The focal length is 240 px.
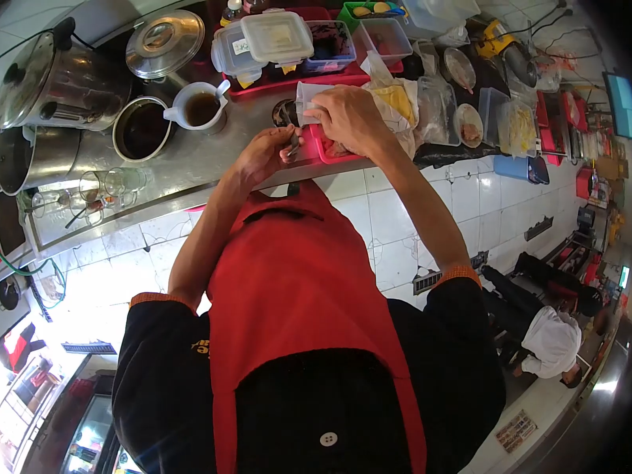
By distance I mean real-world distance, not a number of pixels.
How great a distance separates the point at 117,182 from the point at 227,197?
18.83 inches

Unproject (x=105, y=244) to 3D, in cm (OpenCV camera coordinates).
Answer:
(-153.6, 5.8, 130.0)

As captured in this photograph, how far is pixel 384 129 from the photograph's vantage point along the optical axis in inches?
13.11

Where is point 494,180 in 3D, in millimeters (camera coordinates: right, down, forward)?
(1850, -573, 1951)

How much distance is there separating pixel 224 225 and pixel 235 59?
0.375 metres

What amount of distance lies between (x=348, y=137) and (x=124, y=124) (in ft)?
2.143

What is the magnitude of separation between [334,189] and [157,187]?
4.048 feet

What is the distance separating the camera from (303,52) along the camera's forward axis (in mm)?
433

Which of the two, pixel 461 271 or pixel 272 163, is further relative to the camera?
pixel 272 163

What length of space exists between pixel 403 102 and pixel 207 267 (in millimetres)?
599

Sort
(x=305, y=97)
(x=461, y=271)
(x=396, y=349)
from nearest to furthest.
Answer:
(x=396, y=349), (x=461, y=271), (x=305, y=97)

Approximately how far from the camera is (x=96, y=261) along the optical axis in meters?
1.325

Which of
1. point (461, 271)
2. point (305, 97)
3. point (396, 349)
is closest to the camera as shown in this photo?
point (396, 349)

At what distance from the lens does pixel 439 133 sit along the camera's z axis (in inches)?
29.36

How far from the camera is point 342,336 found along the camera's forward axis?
0.656 ft

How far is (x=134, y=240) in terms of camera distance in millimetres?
1370

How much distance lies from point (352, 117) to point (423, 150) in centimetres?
52.5

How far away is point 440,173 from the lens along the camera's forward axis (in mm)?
1745

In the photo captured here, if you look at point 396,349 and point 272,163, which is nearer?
point 396,349

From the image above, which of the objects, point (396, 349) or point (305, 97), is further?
point (305, 97)

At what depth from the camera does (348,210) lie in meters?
1.748

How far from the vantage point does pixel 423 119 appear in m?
0.628

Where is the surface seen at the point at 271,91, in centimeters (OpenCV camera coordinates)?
(-13.3, -48.1, 69.0)
